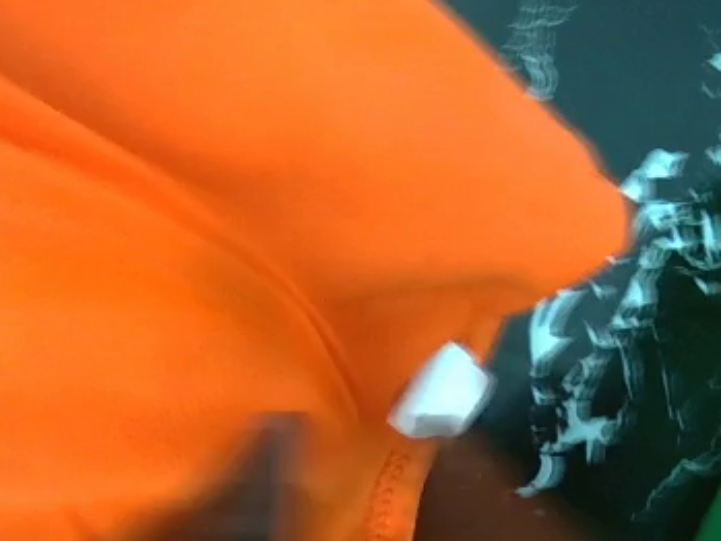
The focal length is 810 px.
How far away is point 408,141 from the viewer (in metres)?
0.161

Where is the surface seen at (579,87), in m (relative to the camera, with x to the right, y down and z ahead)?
(0.061, -0.051, 0.229)

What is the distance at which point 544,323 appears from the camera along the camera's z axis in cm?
23.1

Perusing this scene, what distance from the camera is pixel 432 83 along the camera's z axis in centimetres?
16.3

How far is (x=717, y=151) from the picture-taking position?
258 millimetres

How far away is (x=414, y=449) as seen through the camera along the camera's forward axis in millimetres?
178

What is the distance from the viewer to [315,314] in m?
0.170

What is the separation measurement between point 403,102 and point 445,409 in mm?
64

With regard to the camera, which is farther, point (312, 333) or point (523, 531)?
point (312, 333)

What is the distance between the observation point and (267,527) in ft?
0.301

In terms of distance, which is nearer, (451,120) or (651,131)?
(451,120)

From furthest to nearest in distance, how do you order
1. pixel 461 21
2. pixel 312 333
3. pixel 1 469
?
pixel 461 21 → pixel 312 333 → pixel 1 469

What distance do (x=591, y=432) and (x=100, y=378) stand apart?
0.154m

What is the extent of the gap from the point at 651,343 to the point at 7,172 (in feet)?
0.631

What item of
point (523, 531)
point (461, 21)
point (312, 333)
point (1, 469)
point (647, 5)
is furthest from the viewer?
point (647, 5)

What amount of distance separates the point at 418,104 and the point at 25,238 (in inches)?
3.07

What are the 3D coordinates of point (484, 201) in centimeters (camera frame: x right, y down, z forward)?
(2.5, -1.4, 16.3)

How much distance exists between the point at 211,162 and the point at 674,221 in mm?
159

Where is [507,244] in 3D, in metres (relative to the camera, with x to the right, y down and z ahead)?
(0.030, -0.005, 0.165)

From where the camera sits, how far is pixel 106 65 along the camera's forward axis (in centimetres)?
14.8

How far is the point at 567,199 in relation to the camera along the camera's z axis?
16.7 centimetres

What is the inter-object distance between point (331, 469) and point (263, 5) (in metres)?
0.094

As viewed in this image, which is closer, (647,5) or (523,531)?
(523,531)
